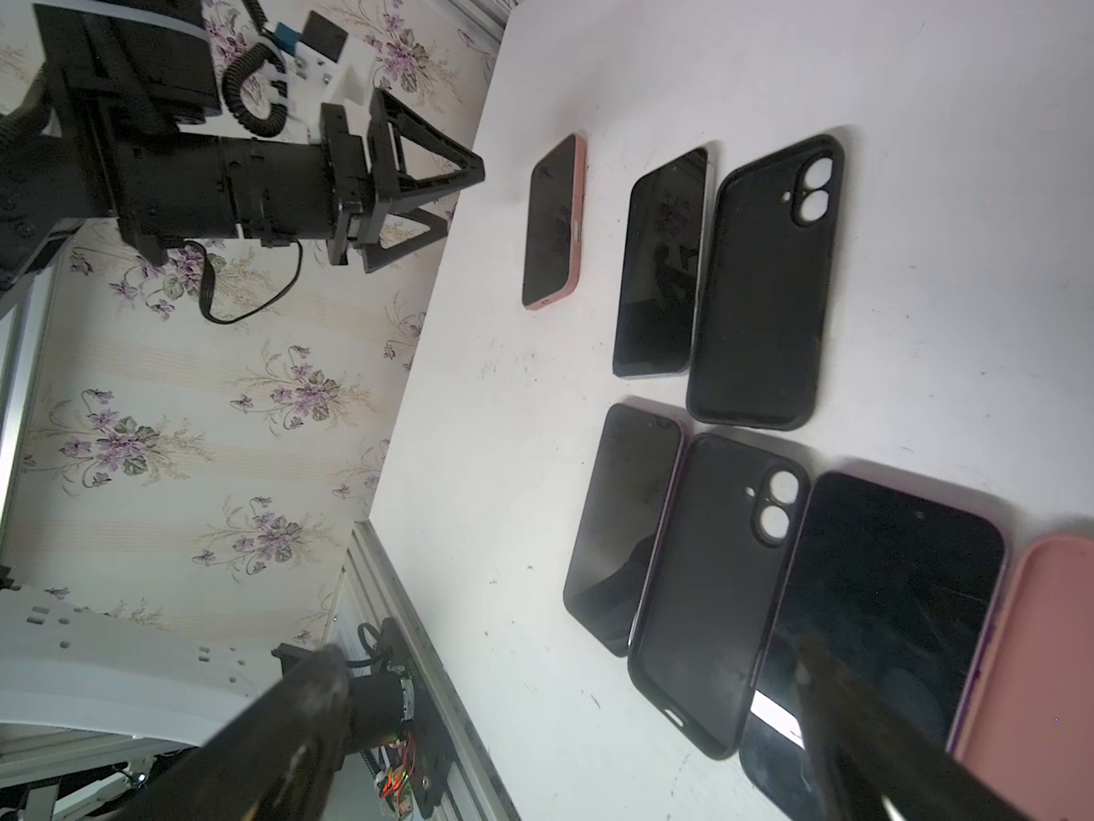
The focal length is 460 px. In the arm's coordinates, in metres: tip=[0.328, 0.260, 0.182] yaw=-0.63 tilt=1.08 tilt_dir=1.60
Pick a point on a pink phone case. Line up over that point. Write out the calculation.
Pink phone case: pixel (1086, 733)
Going straight down, the gripper lands at: (852, 617)
Offset right in the picture: about 0.063 m
Offset up in the picture: about -0.030 m
Picture right, in the arm's axes = (cos(yaw), sin(yaw)) = (cos(-0.63), sin(-0.63)) = (0.808, -0.589)
Picture up, in the arm's axes = (-sin(yaw), cos(yaw)) = (0.589, 0.808)
Move = offset right * picture right + offset up * picture up = 0.063 * (0.808, -0.589) + (-0.030) * (0.589, 0.808) = (0.033, -0.061) m
New position = tip + move = (0.328, 0.260) + (0.033, -0.061) = (0.361, 0.199) m
Length of the move = sqrt(0.033^2 + (-0.061)^2) = 0.069 m
Lined up before moving (within 0.02 m)? 0.069 >= 0.02, so no
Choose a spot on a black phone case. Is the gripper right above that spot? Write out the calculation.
Black phone case: pixel (754, 378)
Going straight down, the gripper lands at: (852, 617)
Offset right in the picture: about -0.032 m
Offset up in the picture: about 0.114 m
Picture right, in the arm's axes = (cos(yaw), sin(yaw)) = (cos(-0.63), sin(-0.63)) = (0.808, -0.589)
Picture up, in the arm's axes = (-sin(yaw), cos(yaw)) = (0.589, 0.808)
Move = offset right * picture right + offset up * picture up = -0.032 * (0.808, -0.589) + 0.114 * (0.589, 0.808) = (0.041, 0.111) m
New position = tip + move = (0.328, 0.260) + (0.041, 0.111) = (0.369, 0.371) m
Length of the move = sqrt(0.041^2 + 0.111^2) = 0.118 m
Lined up (within 0.02 m)? 0.118 >= 0.02, so no
